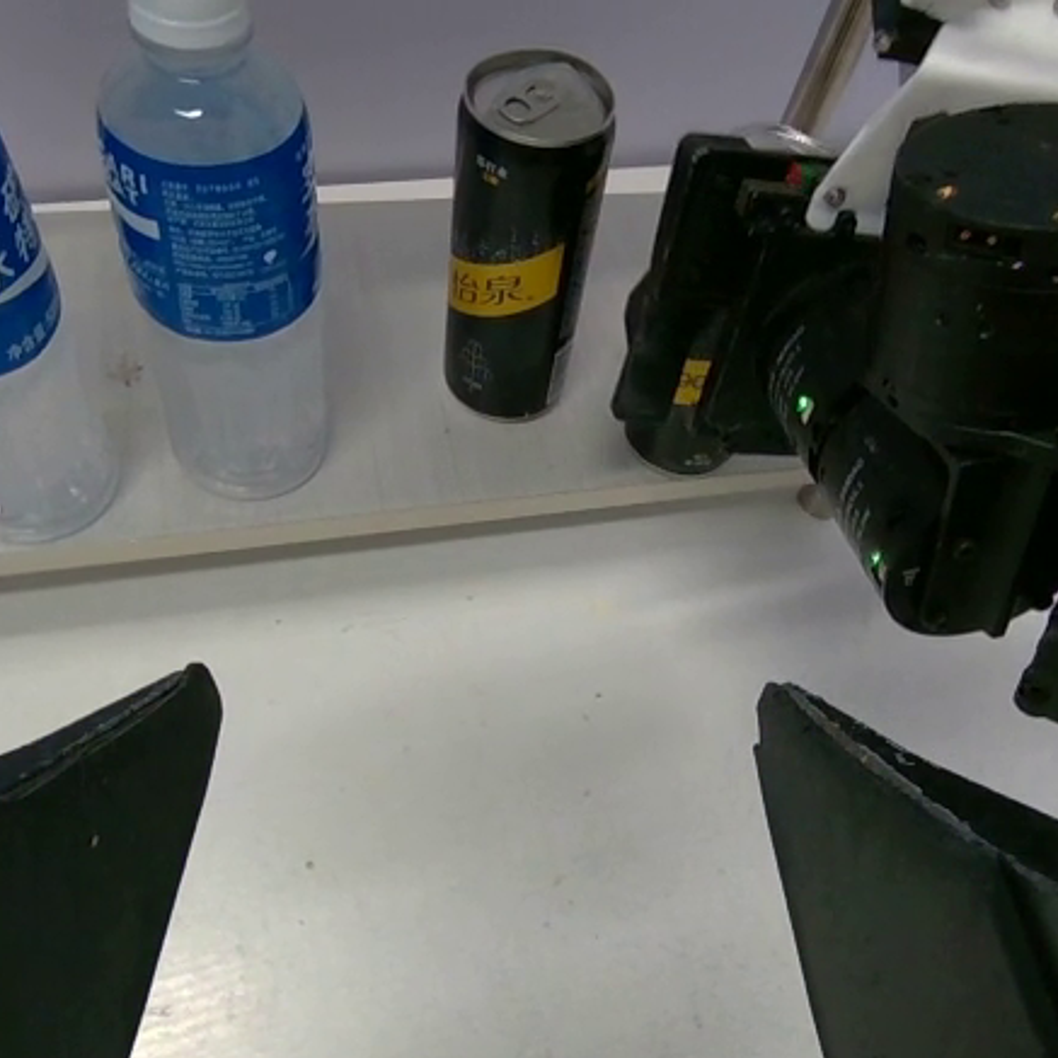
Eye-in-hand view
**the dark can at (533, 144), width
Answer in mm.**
about 52 millimeters

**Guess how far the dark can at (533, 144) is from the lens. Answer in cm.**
about 31.7 centimeters

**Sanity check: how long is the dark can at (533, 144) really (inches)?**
about 5.8 inches

